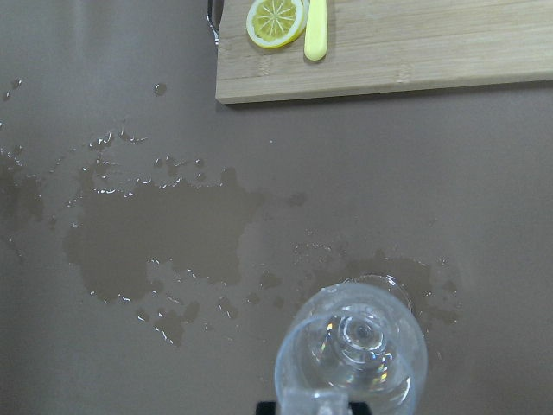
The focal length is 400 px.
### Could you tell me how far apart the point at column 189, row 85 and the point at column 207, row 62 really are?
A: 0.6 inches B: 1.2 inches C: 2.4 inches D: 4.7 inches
B

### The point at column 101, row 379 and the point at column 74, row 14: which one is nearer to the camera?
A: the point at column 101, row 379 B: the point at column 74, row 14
A

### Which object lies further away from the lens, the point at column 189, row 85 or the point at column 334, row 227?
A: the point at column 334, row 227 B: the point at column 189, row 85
B

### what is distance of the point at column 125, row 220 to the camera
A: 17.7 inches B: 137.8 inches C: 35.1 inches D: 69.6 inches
A

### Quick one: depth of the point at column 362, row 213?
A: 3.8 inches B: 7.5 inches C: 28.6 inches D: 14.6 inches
D

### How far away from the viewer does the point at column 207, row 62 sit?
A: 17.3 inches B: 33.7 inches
A

